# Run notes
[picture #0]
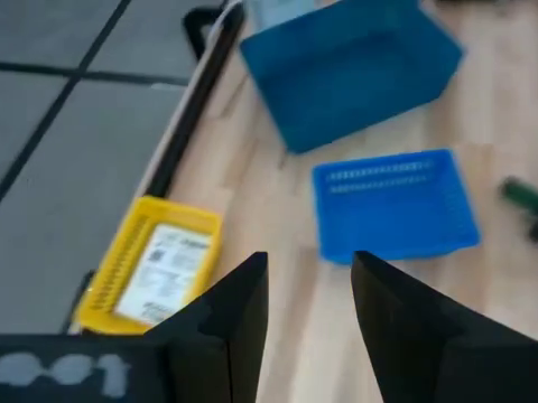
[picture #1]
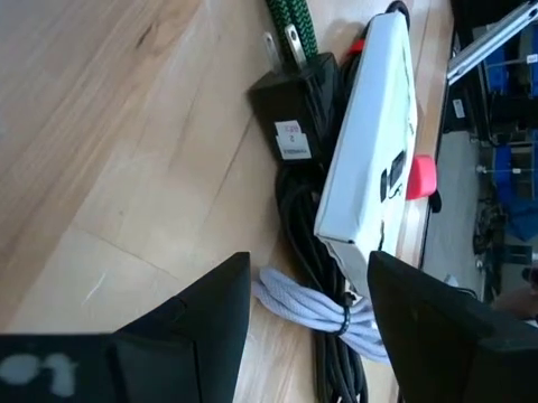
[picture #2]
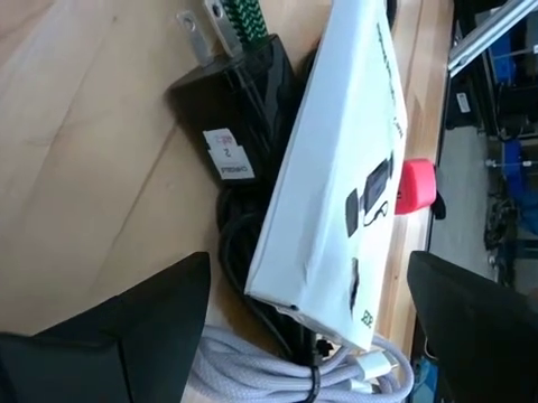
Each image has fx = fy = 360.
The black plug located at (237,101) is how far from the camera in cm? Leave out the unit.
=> 10.4
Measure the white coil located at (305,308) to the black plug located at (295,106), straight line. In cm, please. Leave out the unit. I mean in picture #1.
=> 8.3
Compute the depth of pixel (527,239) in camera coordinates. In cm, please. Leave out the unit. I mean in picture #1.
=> 397.1
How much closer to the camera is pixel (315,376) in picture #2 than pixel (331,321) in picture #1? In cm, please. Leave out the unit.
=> 3.5
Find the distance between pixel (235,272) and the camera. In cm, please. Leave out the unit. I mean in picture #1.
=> 8.9
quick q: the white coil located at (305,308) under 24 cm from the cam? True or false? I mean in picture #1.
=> true
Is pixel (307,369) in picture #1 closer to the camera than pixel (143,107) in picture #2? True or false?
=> false
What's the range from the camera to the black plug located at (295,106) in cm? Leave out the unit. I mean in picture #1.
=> 14.8
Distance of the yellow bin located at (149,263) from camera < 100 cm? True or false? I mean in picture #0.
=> true
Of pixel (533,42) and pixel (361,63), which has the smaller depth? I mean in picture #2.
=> pixel (361,63)
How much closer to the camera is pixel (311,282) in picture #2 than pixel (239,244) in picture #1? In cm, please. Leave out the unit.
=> 6.5
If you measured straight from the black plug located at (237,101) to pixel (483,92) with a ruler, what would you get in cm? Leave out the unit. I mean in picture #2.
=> 60.8
